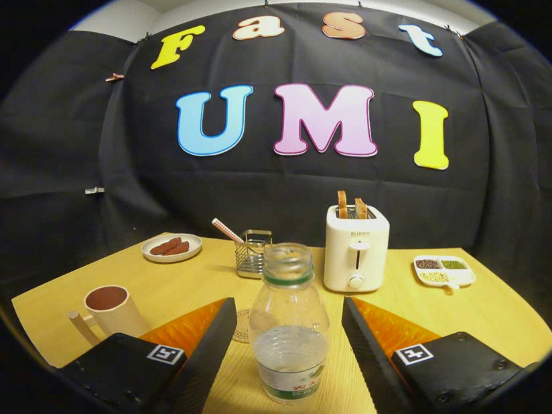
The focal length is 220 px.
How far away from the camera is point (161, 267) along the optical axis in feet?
1.824

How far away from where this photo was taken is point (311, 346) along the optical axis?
0.130m

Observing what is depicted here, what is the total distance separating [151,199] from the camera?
96.5cm

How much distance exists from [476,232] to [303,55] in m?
1.081

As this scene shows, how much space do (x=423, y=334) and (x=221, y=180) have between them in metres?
0.808

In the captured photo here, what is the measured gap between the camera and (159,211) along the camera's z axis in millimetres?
965

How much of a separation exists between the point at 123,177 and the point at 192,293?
942 mm

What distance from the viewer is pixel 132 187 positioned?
38.55 inches

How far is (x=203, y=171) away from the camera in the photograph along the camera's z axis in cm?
82.1

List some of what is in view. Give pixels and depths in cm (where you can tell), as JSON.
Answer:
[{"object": "round coaster", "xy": [242, 325]}, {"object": "white toaster", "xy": [356, 248], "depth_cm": 38.2}, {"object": "wooden counter", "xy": [483, 313]}, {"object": "pale cup", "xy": [112, 309]}, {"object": "wire holder", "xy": [252, 252]}]

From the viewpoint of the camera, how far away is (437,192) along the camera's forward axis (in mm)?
640

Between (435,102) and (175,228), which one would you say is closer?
(435,102)

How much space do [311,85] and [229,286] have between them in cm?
77.3

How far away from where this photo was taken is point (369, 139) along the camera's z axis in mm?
663

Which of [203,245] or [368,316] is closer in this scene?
[368,316]

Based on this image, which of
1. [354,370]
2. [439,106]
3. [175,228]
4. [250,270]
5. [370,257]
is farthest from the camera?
[175,228]

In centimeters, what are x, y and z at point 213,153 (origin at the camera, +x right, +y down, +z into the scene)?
(-24.0, -23.2, 79.1)

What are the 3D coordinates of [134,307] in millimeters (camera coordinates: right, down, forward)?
(-221, 170, 248)
